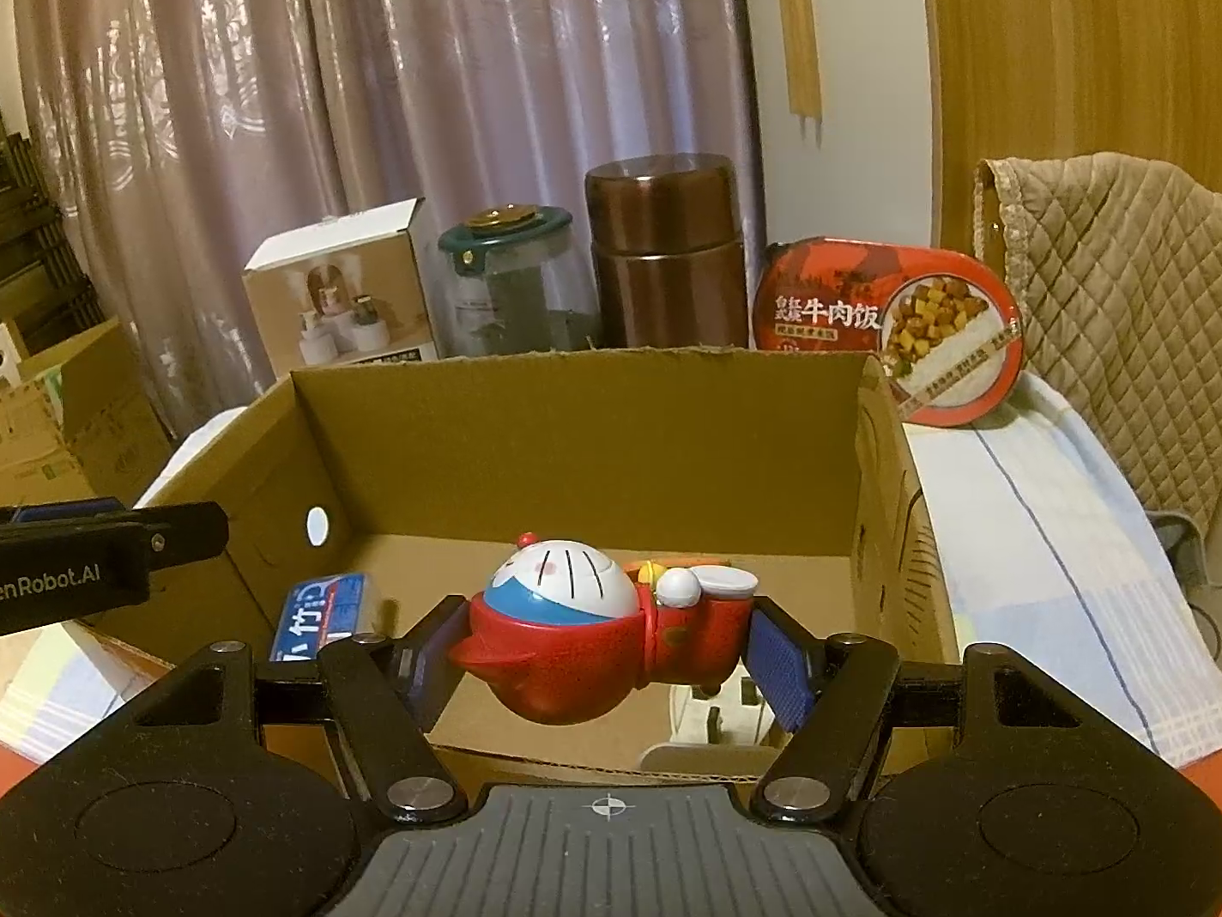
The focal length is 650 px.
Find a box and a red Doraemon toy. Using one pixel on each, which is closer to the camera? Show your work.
Box: pixel (335, 292), depth ≈ 41.8 cm
Red Doraemon toy: pixel (568, 633), depth ≈ 11.8 cm
Depths: 11.8 < 41.8
Answer: red Doraemon toy
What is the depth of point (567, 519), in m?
0.372
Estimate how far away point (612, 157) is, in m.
1.194
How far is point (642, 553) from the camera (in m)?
0.372
